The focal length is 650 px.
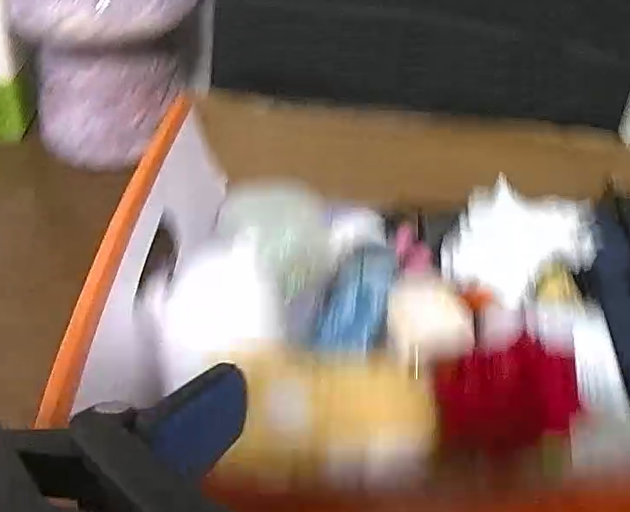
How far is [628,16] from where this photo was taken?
1.031 feet

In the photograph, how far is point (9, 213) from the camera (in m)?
0.384

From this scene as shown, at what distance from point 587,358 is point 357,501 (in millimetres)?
131

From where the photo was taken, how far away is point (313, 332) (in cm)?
27.9

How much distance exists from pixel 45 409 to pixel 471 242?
0.735 ft

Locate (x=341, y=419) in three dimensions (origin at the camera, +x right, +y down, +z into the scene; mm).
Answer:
(8, 57, 223)

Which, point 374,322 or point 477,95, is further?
point 477,95

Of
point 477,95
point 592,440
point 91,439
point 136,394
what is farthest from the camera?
point 477,95

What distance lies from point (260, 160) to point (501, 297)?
0.162m

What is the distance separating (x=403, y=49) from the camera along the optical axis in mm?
352

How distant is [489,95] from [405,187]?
7.4 centimetres

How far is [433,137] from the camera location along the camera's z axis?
0.361 m

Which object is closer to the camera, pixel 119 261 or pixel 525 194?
pixel 119 261

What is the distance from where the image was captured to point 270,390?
8.94 inches

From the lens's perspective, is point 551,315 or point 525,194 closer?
point 551,315

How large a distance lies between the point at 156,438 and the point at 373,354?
0.538 feet

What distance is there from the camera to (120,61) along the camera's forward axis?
383 mm

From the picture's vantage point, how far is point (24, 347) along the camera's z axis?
307 millimetres

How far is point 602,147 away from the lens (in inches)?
13.98

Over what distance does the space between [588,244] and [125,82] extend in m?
0.299

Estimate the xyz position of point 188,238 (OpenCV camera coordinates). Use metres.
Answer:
(-0.067, -0.009, 0.340)

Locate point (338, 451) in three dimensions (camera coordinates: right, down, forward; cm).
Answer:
(0.6, 6.5, 21.1)

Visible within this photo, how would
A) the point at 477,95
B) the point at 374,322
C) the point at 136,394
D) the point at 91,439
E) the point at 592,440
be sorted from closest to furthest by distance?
the point at 91,439 → the point at 592,440 → the point at 136,394 → the point at 374,322 → the point at 477,95
